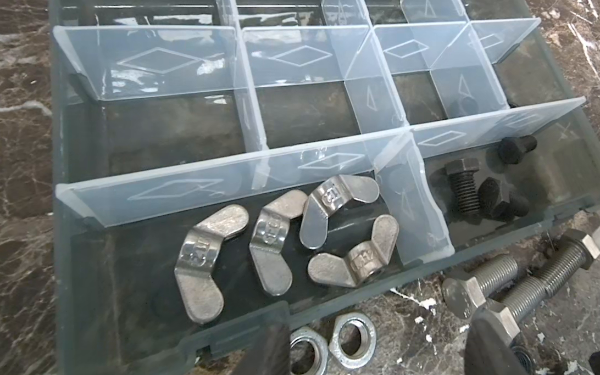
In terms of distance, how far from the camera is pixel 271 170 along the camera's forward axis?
7.32 inches

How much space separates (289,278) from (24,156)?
139 millimetres

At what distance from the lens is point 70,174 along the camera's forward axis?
0.550ft

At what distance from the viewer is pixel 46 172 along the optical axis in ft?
0.689

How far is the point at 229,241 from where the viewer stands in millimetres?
209

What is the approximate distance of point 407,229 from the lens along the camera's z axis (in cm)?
20.4

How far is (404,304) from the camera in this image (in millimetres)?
216

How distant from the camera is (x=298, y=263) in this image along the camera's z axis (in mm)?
210

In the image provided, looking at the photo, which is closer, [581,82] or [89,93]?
[89,93]

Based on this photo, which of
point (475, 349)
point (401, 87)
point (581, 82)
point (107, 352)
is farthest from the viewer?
point (581, 82)

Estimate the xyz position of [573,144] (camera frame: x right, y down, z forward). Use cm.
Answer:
(19.7, -2.7, 23.3)

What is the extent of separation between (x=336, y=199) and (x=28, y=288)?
0.458ft

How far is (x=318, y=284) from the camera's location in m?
0.207

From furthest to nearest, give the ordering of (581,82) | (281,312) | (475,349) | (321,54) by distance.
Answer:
(581,82) > (321,54) > (281,312) > (475,349)

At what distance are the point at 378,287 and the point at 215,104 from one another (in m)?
0.137

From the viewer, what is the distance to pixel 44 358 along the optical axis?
0.620ft

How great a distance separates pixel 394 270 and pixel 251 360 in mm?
142

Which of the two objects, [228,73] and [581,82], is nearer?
[228,73]

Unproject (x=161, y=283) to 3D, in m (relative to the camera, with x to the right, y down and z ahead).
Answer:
(-0.062, 0.041, 0.201)

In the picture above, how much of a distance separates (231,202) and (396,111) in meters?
0.100

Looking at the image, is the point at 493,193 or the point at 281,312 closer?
the point at 281,312

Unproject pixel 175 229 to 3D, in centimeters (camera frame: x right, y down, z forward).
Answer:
(-5.9, 1.8, 20.8)
